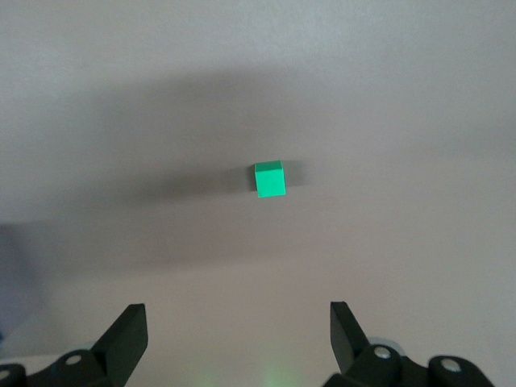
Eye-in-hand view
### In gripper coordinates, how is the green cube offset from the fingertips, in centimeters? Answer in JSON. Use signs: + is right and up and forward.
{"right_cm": 2.5, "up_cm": 6.0, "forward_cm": 22.4}

